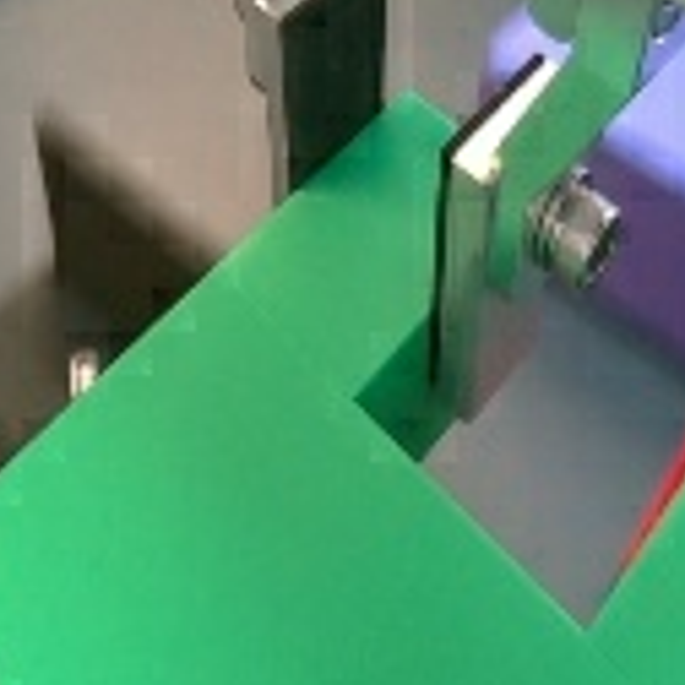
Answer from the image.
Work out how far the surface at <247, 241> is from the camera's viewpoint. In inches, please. 5.8
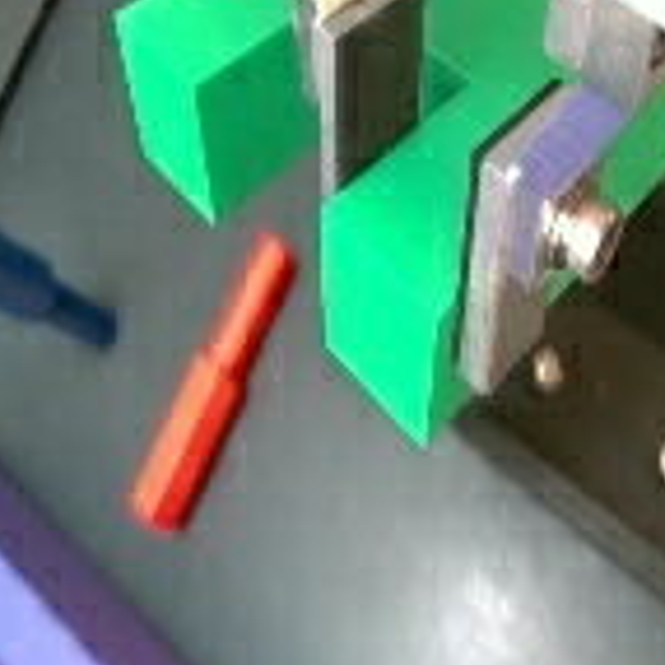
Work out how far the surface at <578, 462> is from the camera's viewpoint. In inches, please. 10.0
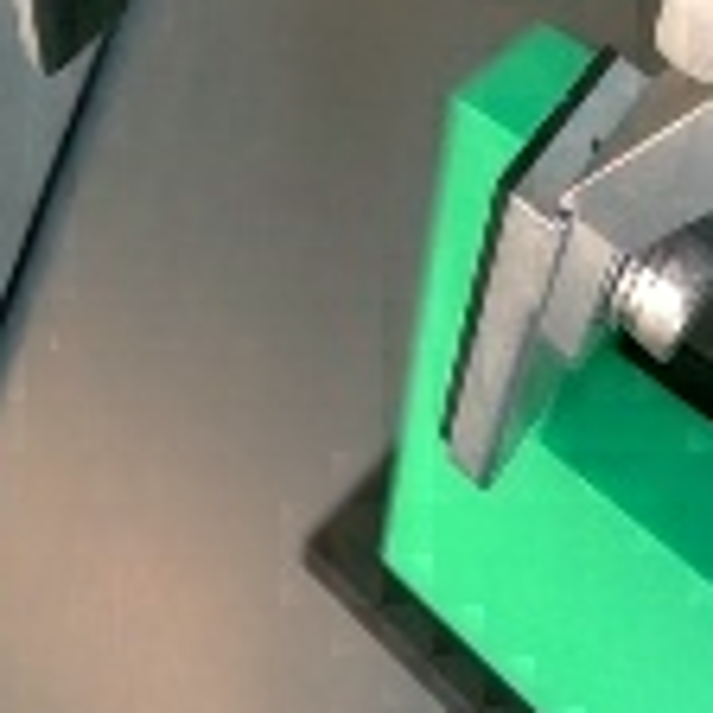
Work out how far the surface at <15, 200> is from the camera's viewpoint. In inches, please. 13.1
